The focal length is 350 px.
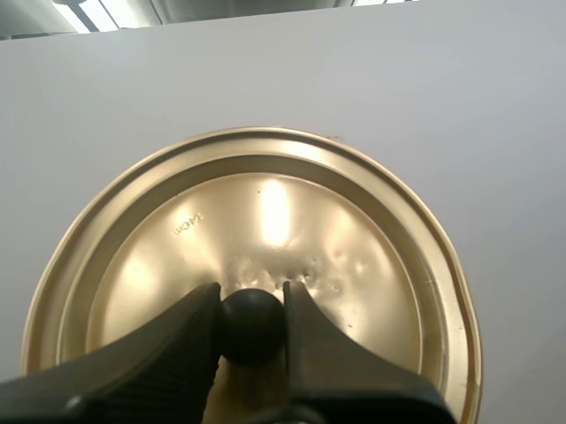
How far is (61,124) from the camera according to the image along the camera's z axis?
40.3cm

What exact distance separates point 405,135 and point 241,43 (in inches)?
9.24

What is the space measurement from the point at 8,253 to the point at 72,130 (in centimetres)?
15.8

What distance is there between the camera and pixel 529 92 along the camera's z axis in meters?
0.444

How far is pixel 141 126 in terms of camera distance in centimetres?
40.9

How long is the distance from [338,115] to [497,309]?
1.005 feet

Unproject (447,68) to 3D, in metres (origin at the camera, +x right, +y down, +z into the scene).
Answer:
(0.205, -0.186, 0.443)

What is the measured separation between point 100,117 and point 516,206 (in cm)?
51.7

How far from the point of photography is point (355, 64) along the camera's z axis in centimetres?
43.6

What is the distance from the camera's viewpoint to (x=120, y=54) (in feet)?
1.375

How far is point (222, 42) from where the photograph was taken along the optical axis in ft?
1.407

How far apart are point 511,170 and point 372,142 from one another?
18.0cm

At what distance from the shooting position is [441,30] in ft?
1.483

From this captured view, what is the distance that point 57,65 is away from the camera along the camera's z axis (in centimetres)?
41.2

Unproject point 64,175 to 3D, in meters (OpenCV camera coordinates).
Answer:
(-0.262, -0.042, 0.396)

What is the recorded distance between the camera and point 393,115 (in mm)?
427

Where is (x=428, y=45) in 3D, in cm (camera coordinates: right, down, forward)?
(18.2, -21.8, 44.7)

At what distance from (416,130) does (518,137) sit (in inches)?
5.25
